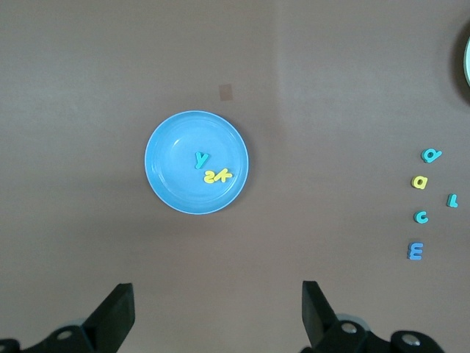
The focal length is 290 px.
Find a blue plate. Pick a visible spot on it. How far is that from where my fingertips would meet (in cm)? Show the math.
Where the fingertips would meet: pixel (219, 287), depth ≈ 16.4 cm
Blue plate: pixel (186, 134), depth ≈ 55.0 cm
Ahead = object depth − fingertip depth = 55.0 − 16.4 = 38.6 cm
Right of the fingertips ≈ -8.7 cm
Down from the fingertips ≈ -15.0 cm
Straight-line distance = √(ahead² + right² + down²) = √(38.6² + (-8.7)² + (-15.0)²) = 42.3 cm
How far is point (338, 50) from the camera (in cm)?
52.5
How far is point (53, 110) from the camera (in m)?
0.55
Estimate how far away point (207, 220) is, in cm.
58.2
